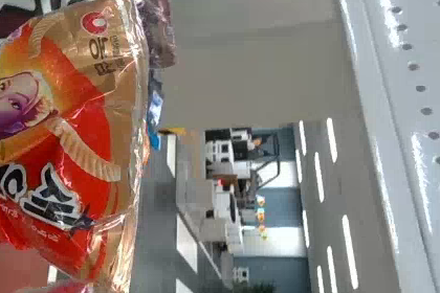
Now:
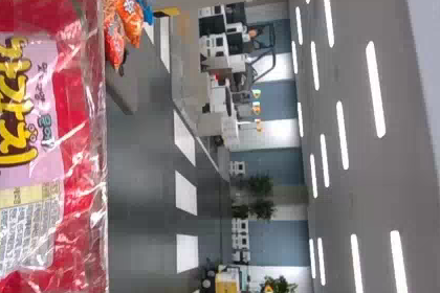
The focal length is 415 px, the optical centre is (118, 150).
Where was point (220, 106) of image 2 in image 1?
[224, 211]
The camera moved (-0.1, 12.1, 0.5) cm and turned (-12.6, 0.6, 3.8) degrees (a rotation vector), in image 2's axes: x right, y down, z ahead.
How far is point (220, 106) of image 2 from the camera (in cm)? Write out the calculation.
Match in image 1: (224, 211)
Lens distortion: small
Without the rotation = (224, 211) rotated by (12.6, -0.6, -3.8) degrees = (219, 112)
Disparity in y = 112 − 106 = 6 px, too small to triangulate
Depth by eye ≈ 674.2 cm
